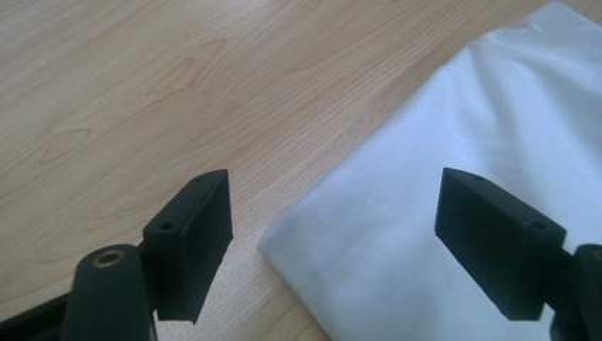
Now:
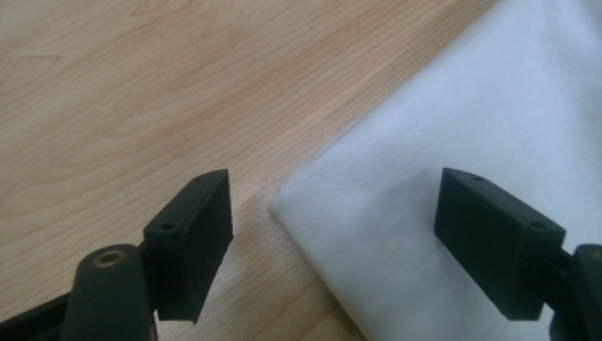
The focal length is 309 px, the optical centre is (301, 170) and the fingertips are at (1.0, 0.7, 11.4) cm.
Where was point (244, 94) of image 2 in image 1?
[238, 155]
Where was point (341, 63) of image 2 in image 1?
[313, 126]
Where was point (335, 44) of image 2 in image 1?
[308, 112]
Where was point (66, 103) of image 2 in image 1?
[96, 167]
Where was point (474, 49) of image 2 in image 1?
[415, 113]
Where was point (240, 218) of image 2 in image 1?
[236, 255]
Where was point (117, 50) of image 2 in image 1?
[135, 123]
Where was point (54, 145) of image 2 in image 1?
[88, 202]
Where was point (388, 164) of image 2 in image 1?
[344, 208]
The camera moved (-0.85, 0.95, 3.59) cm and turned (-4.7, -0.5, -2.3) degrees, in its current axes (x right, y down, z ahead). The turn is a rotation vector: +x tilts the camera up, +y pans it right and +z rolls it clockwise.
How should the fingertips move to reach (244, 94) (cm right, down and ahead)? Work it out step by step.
Same point in image 1: (238, 155)
Lens distortion: small
Without the rotation = (238, 155) rotated by (4.7, 0.5, 2.3) degrees = (241, 127)
Shift in y = 127 - 94 = 33 px
Pixels from centre = 127 - 170 = -43 px
Depth = (focal length · move down - pixels from centre · move ahead) / shift = (309 · 0.95 - (-43) · 3.59) / 33 = (293.55 - (-154.37)) / 33 = 447.92 / 33 = 13.6 cm
Right of the camera = (x - centre x) · depth / focal length = (244 - 301) · 13.6 / 309 = -2.5 cm
Down from the camera = (y - centre y) · depth / focal length = (94 - 170) · 13.6 / 309 = -3.3 cm
From the fingertips = (right, down, depth) - fingertips = (-2.5, -3.3, 13.6) - (1.0, 0.7, 11.4) = (-3.5, -4.0, 2.2) cm
Between the fingers? no
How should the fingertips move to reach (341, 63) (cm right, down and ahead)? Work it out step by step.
Same point in image 1: (313, 126)
Lens distortion: small
Without the rotation = (313, 126) rotated by (4.7, 0.5, 2.3) degrees = (318, 100)
Shift in y = 100 - 63 = 37 px
Pixels from centre = 100 - 170 = -70 px
Depth = (focal length · move down - pixels from centre · move ahead) / shift = (309 · 0.95 - (-70) · 3.59) / 37 = (293.55 - (-251.3)) / 37 = 544.85 / 37 = 14.7 cm
Right of the camera = (x - centre x) · depth / focal length = (341 - 301) · 14.7 / 309 = 1.9 cm
Down from the camera = (y - centre y) · depth / focal length = (63 - 170) · 14.7 / 309 = -5.1 cm
From the fingertips = (right, down, depth) - fingertips = (1.9, -5.1, 14.7) - (1.0, 0.7, 11.4) = (0.9, -5.8, 3.3) cm
Between the fingers? no
